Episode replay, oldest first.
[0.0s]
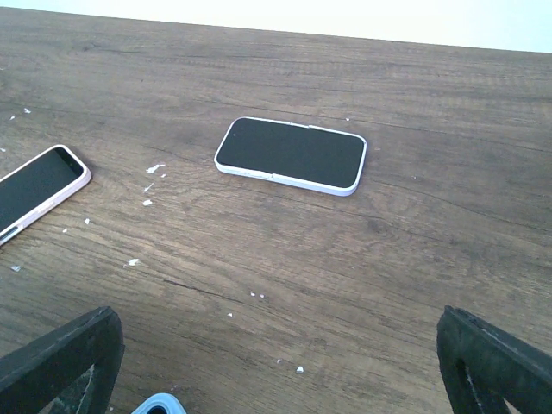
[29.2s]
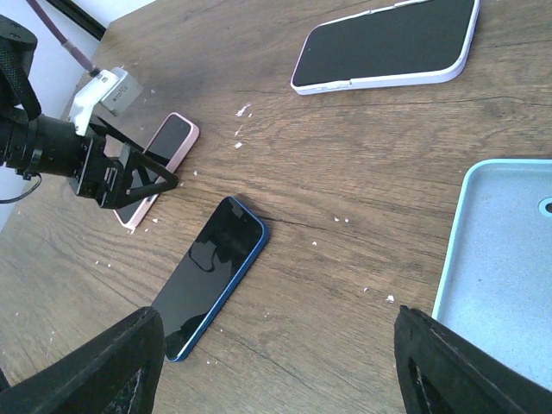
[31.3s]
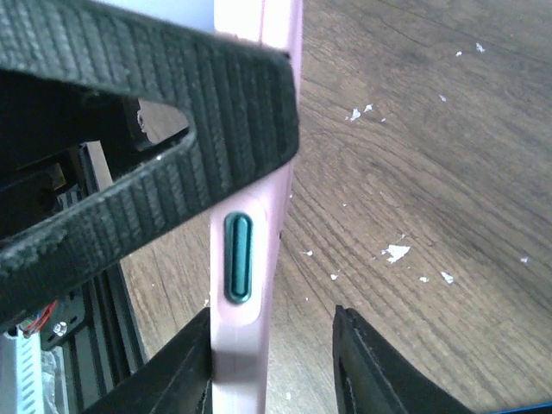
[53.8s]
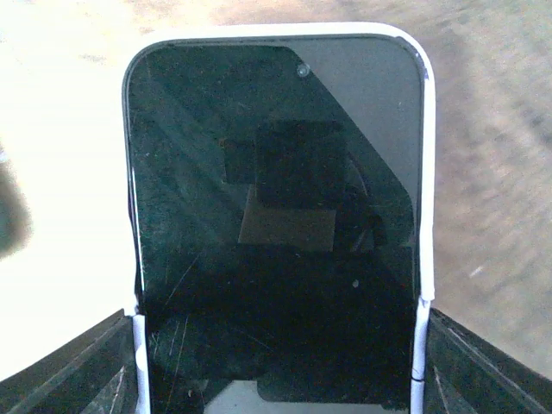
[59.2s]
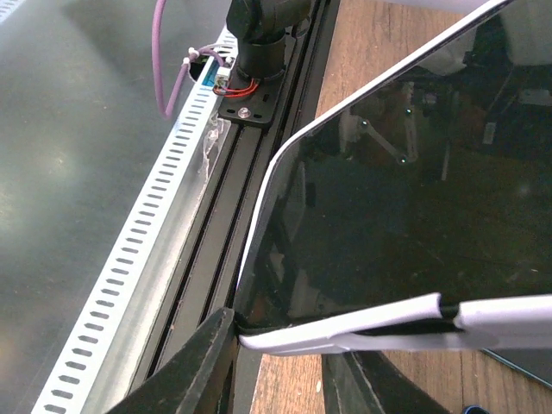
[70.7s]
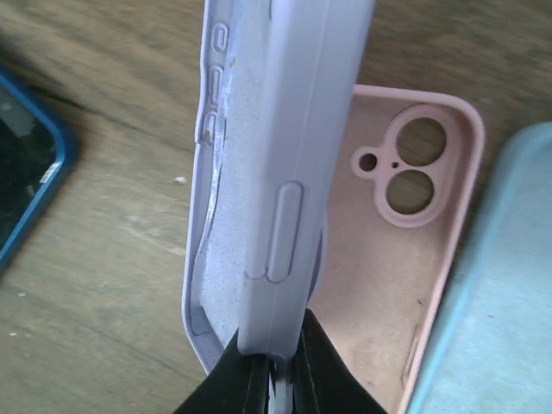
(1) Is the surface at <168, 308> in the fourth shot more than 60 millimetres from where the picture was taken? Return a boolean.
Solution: true
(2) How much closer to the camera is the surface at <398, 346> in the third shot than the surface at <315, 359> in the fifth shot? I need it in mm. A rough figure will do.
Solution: 47 millimetres
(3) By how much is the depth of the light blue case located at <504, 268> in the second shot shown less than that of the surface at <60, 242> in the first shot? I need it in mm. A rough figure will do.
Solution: 152 millimetres
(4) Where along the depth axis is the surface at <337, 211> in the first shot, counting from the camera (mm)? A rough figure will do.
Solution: around 322 millimetres
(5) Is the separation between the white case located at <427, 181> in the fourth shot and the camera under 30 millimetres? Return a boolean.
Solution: false
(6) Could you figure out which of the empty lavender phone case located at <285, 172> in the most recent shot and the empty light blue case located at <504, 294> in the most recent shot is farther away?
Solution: the empty light blue case
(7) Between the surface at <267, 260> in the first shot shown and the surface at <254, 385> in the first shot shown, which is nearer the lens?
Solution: the surface at <254, 385> in the first shot shown
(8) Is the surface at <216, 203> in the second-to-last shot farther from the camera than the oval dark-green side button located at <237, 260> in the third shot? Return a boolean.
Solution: true
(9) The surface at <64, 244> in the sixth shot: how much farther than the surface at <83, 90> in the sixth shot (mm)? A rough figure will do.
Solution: around 23 millimetres
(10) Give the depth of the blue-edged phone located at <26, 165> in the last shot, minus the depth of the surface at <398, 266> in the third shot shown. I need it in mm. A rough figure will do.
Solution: -146 millimetres
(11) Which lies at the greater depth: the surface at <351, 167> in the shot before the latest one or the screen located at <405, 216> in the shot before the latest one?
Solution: the surface at <351, 167> in the shot before the latest one
